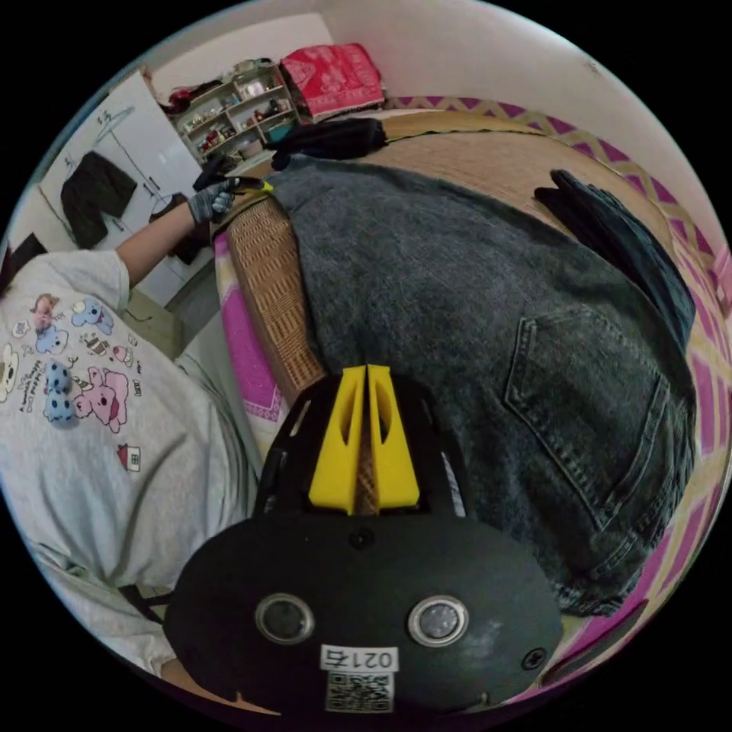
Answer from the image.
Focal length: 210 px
(1) How far away from the viewer does the spot at (536, 242) sit? In m, please.
Solution: Approximately 0.215 meters.
(2) Estimate depth: the spot at (200, 369). In m, please.
Solution: Estimated at 0.463 meters.
(3) Now determine: the spot at (437, 186) or the spot at (287, 208), which is farther from the camera?
Solution: The spot at (287, 208) is the farther one.
(4) Compute the norm of the vector from the spot at (515, 319) to the spot at (437, 186). In m, please.
Solution: About 0.312 meters, straight-line.
